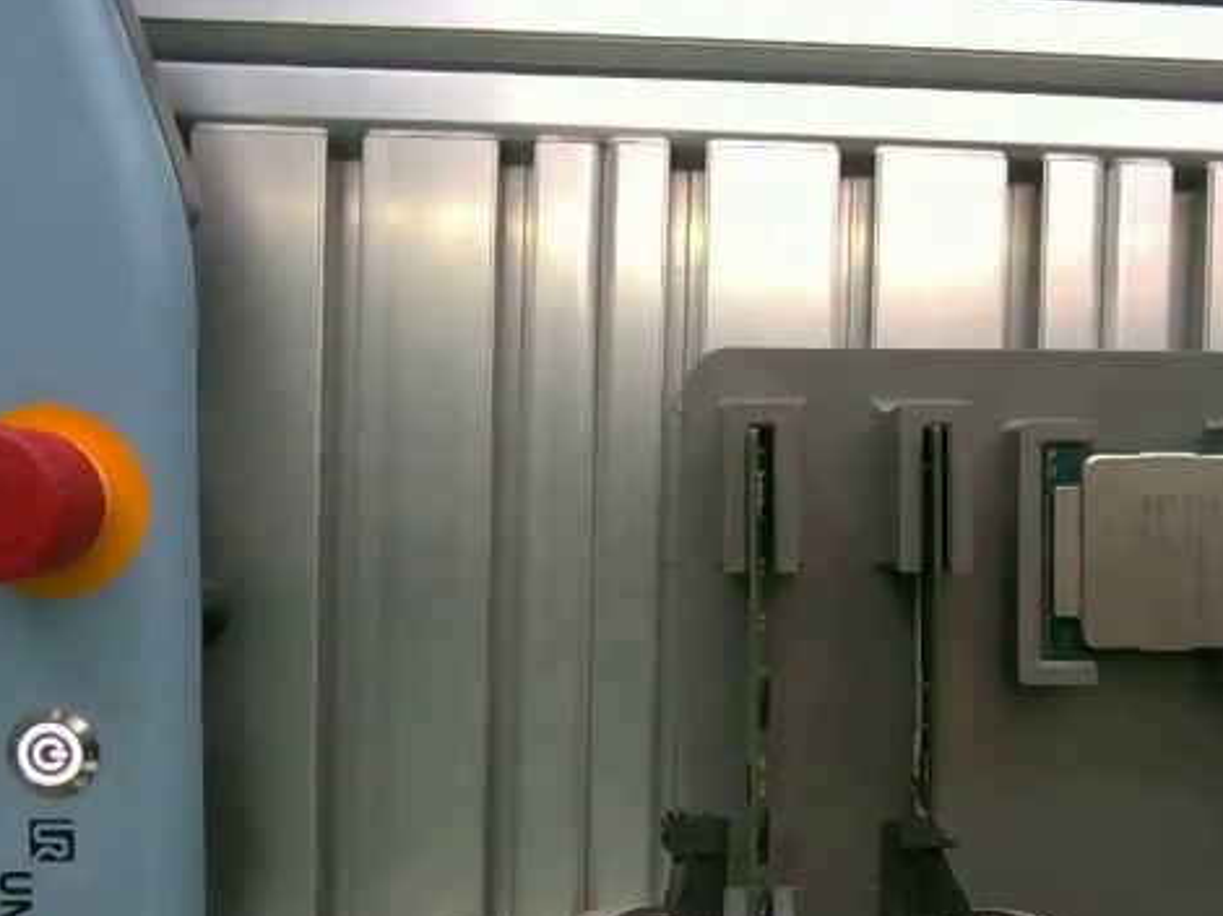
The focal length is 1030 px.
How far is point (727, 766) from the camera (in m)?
0.24
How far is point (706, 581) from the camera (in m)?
0.24
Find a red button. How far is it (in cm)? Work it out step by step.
Pixel: (16, 490)
Opposite edges: (19, 430), (19, 579)
Span in the image = 579 − 430 = 149 px
Physical span ≈ 2.6 cm
Depth = focal length × physical span ÷ span in the image = 1030 × 2.6 ÷ 149 = 18.0 cm
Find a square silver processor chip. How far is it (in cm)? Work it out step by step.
Pixel: (1167, 516)
Opposite edges: (1167, 454), (1167, 649)
Span in the image = 649 − 454 = 195 px
Physical span ≈ 4.3 cm
Depth = focal length × physical span ÷ span in the image = 1030 × 4.3 ÷ 195 = 22.7 cm
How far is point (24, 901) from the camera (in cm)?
20.3
